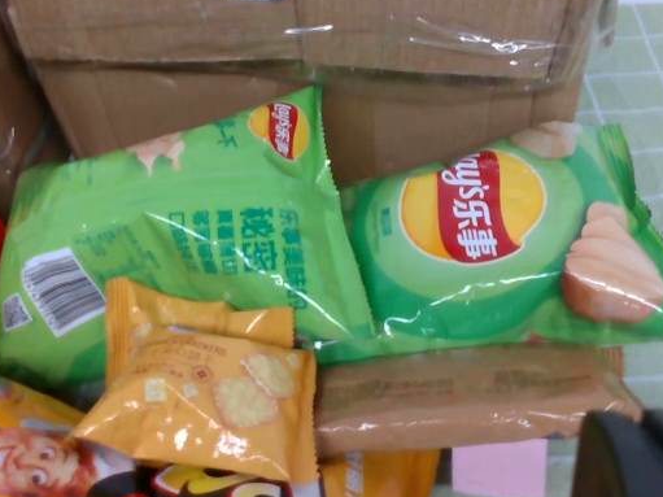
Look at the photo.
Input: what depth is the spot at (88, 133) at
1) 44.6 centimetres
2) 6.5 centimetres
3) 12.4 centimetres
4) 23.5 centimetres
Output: 1) 44.6 centimetres
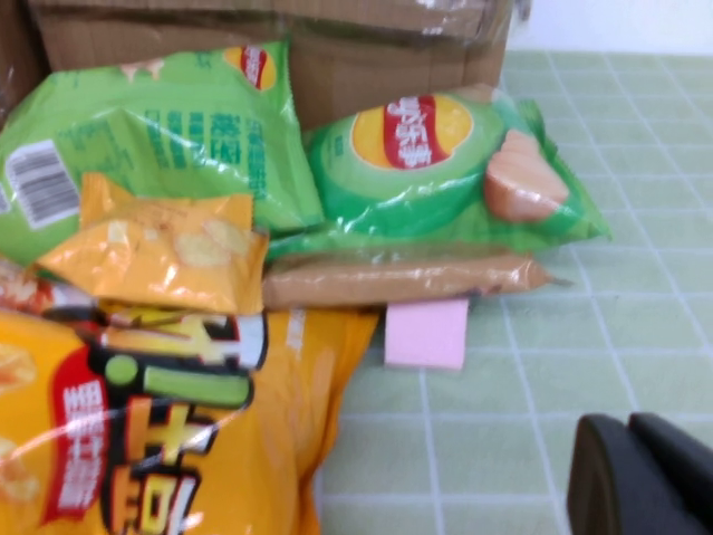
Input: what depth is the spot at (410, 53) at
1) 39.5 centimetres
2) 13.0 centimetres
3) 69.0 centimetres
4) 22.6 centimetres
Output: 1) 39.5 centimetres
